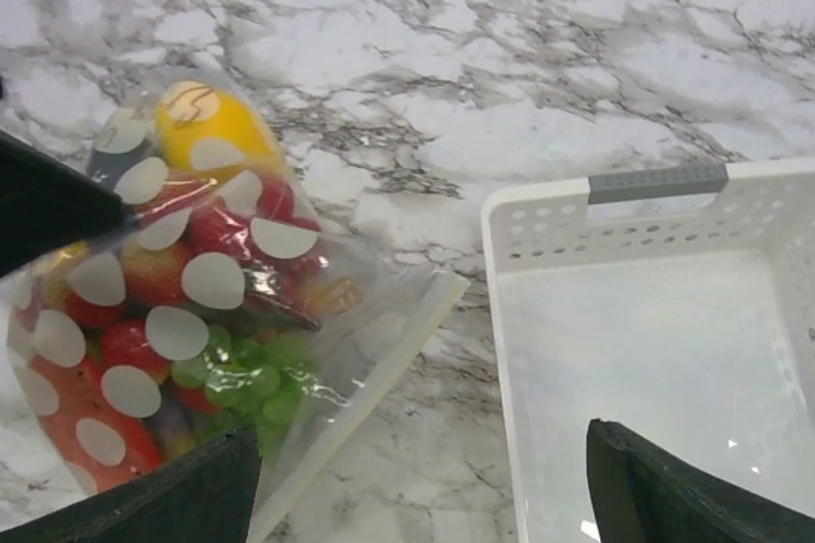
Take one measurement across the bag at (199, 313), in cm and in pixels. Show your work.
Physical size ~ 19.9 cm
Endpoints: (71, 469), (301, 191)
Size in pixels = sqrt((301 - 71)**2 + (469 - 191)**2) = 361 px
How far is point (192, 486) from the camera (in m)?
0.110
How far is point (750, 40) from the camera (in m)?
0.470
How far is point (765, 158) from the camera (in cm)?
43.5
